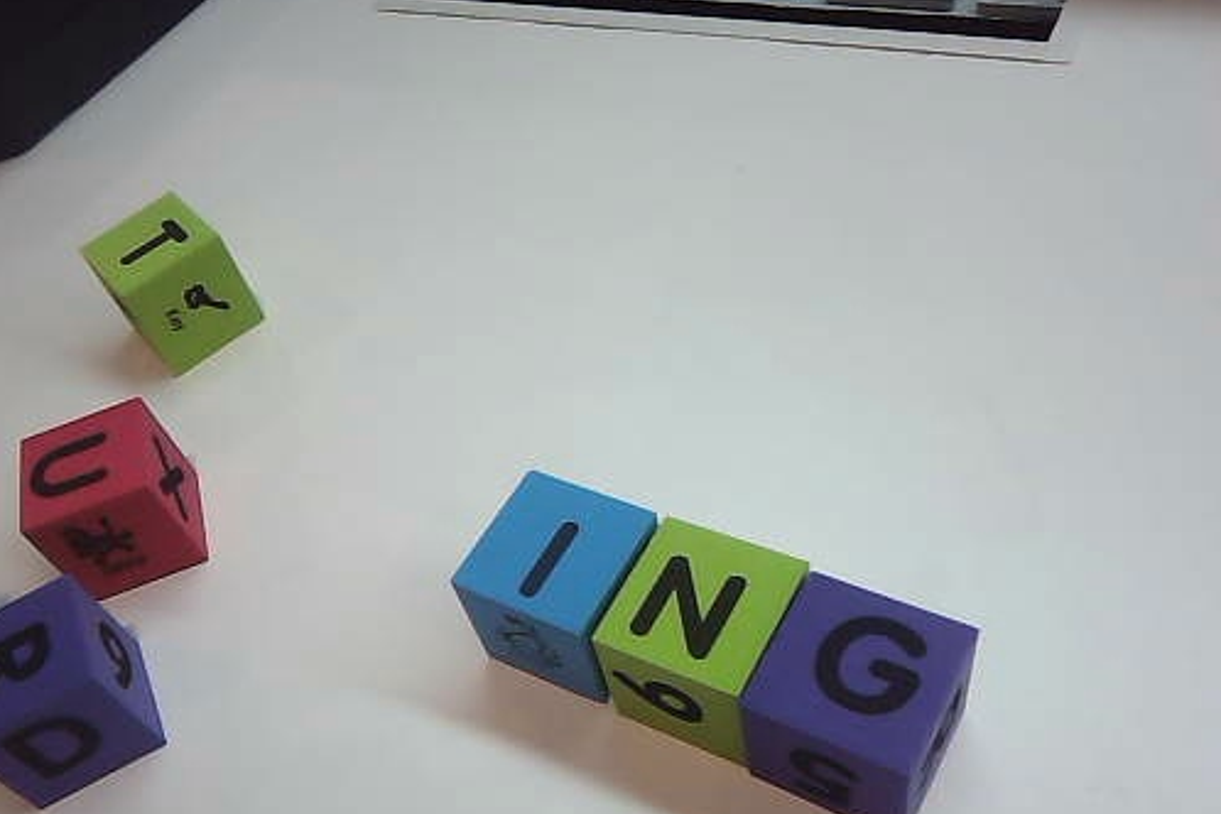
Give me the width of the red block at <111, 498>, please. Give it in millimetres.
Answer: 72 millimeters
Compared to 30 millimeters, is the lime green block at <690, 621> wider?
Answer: yes
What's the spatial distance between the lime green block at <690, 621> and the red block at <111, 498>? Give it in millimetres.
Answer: 227 millimeters
